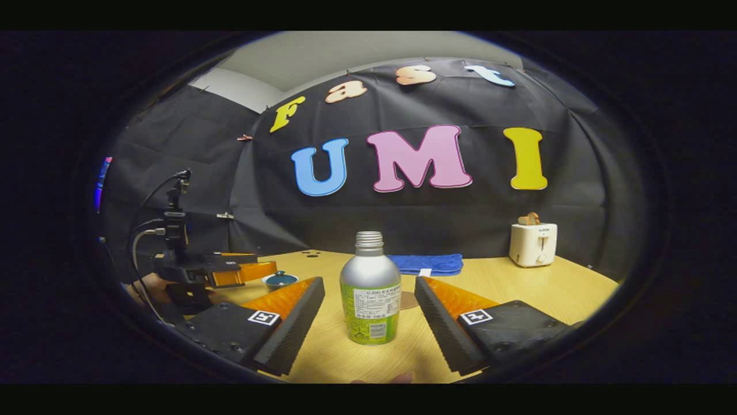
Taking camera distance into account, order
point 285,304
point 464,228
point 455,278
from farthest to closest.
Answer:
point 464,228, point 455,278, point 285,304

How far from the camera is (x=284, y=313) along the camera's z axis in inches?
3.17

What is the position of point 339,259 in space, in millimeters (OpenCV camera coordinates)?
(-113, 167, 653)

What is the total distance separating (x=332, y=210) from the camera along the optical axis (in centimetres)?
71.5

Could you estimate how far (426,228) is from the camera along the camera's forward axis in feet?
1.977

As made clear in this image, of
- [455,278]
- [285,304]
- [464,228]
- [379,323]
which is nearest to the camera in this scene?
[285,304]

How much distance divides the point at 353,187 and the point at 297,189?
11.28 inches

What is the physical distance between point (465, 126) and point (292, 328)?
75.6cm

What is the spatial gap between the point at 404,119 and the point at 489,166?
1.255 feet

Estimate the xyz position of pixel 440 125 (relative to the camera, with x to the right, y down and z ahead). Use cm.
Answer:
(27.2, -41.3, 51.5)

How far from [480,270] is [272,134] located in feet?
3.794

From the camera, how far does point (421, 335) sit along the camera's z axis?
18.2 cm

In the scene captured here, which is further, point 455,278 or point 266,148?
point 266,148

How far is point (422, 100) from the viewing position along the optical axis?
51.4 centimetres

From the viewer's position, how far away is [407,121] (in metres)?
0.554

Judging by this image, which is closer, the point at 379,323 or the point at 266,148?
the point at 379,323

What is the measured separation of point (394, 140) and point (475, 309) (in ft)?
2.128

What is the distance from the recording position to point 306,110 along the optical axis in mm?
670

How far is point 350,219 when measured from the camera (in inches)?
27.36

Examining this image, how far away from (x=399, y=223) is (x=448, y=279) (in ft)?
0.981

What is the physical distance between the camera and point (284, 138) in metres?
0.712

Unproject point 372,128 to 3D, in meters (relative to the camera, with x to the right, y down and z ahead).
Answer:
(0.016, -0.424, 0.605)

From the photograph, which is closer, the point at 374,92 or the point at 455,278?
the point at 455,278
